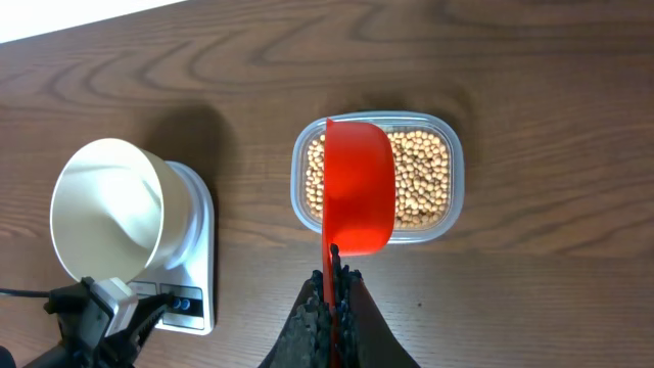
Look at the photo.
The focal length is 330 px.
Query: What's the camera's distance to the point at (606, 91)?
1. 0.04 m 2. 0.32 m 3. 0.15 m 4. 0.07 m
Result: 2.
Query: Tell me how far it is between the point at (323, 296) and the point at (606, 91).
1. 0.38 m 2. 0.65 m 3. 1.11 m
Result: 1.
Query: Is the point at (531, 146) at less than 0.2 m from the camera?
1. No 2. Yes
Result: 1.
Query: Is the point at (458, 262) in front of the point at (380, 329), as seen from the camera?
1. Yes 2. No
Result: 2.
